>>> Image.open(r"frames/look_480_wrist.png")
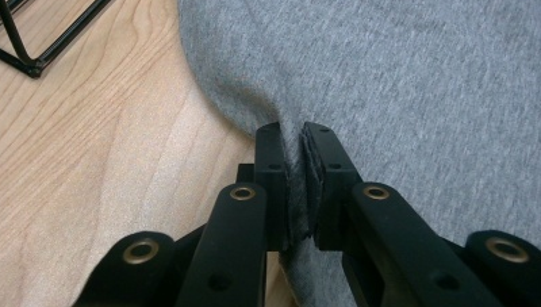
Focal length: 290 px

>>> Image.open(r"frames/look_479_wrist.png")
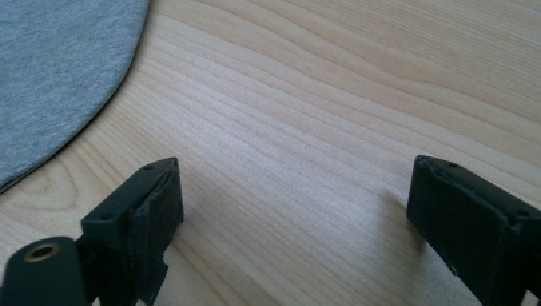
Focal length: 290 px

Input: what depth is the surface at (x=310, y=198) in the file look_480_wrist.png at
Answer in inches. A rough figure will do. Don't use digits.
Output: Three inches.
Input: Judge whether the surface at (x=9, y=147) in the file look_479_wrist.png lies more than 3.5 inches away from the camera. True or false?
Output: True.
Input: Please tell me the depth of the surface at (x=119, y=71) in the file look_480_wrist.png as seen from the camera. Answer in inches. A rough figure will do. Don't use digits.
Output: Five inches.
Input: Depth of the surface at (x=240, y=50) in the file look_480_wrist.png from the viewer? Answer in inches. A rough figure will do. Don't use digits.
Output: Four inches.
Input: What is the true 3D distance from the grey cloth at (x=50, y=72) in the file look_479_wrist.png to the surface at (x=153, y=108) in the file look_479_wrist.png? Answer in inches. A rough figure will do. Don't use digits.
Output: Two inches.
